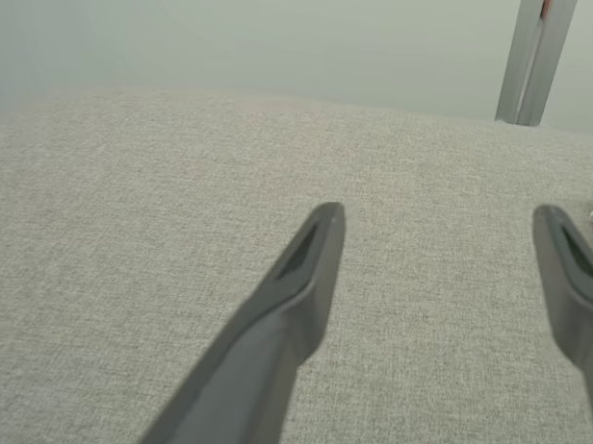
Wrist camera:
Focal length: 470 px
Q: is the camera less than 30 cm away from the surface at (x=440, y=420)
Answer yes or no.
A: Yes
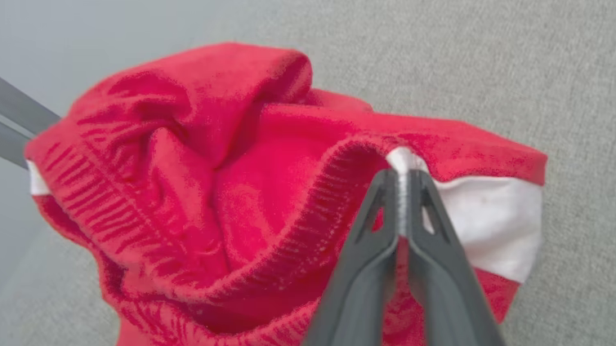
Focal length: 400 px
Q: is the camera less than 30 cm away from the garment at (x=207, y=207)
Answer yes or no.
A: Yes
